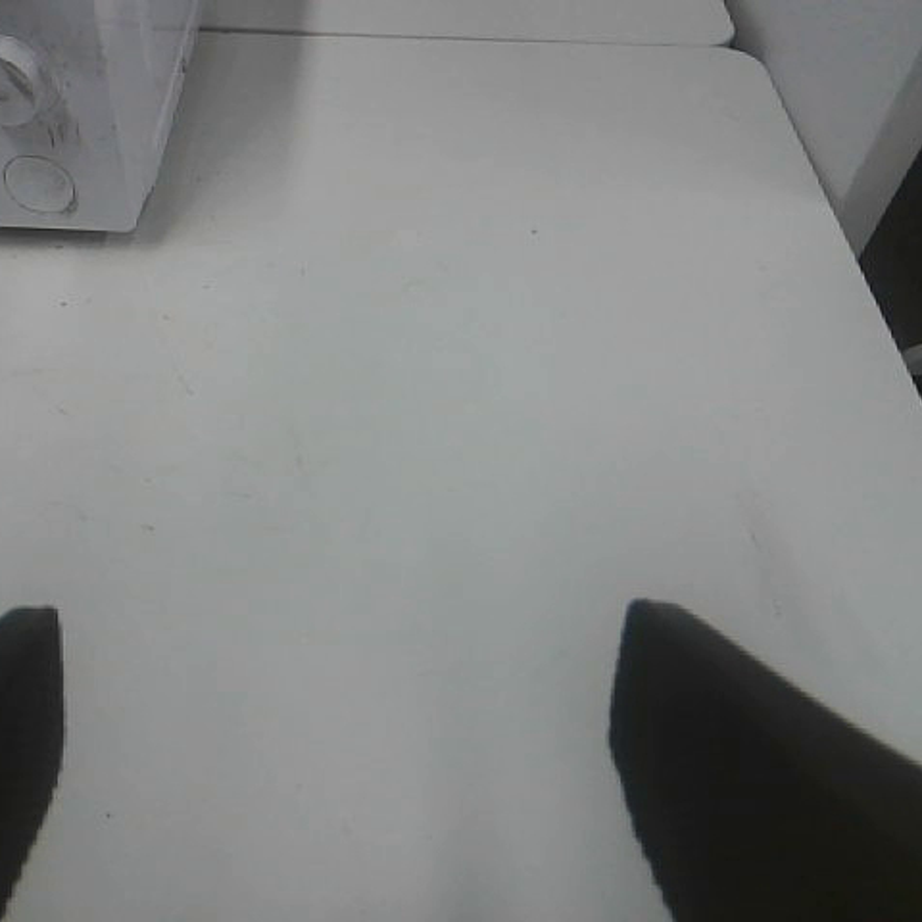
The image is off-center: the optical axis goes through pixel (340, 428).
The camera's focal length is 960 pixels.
**Question:** Give me the position of the round button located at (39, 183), taking the gripper's closed fingertip point as the reference, in mm along the camera axes (x right, y down, z forward).
**Answer:** (-155, -156, 377)

